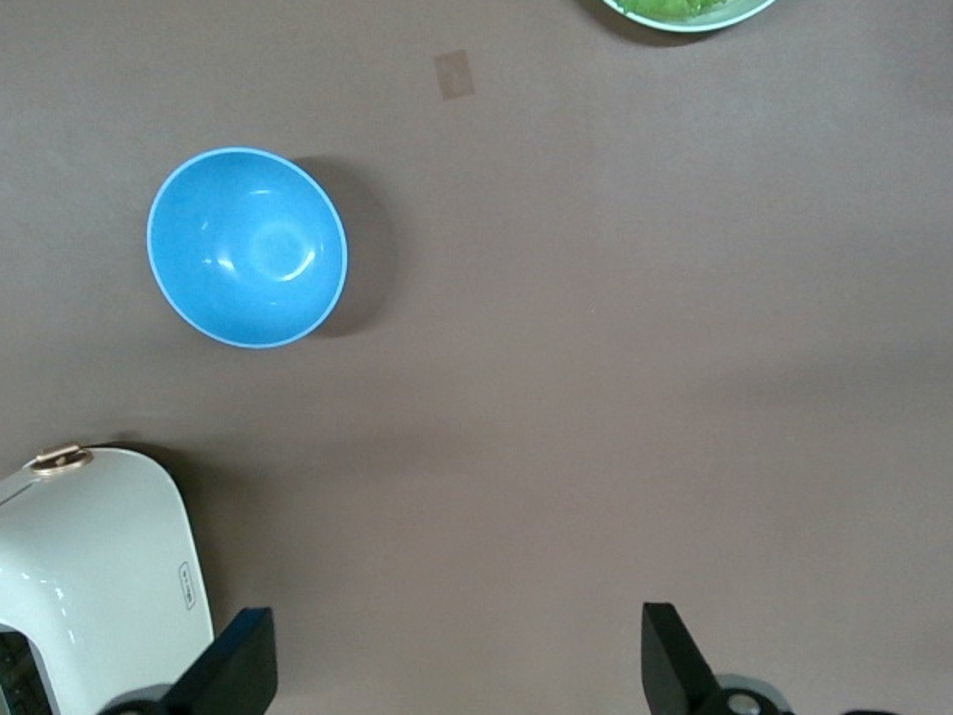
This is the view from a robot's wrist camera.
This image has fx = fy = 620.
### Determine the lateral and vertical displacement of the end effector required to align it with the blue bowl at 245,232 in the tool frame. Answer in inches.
7.1 inches left, 5.8 inches up.

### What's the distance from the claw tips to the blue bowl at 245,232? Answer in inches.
About 15.1 inches.

